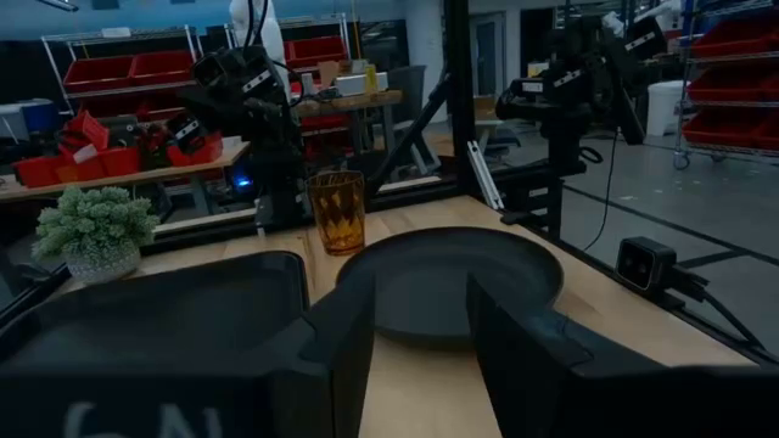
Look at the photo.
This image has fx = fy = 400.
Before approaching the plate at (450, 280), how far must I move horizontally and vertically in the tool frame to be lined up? 6.0 cm right, 17.3 cm down
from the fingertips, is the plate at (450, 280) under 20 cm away No
